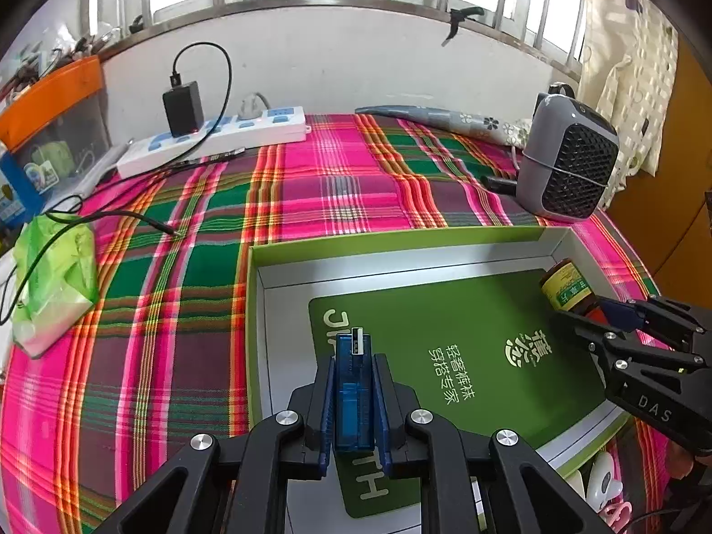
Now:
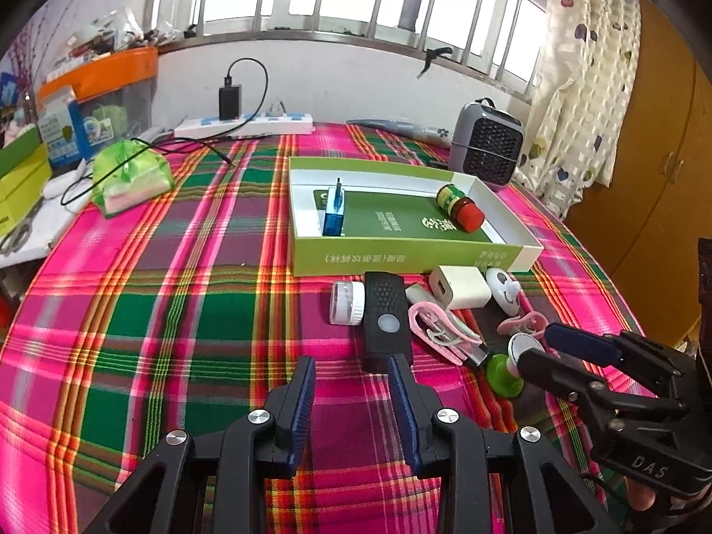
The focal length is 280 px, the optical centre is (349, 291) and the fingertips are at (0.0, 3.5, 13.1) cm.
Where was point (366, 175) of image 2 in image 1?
[404, 254]
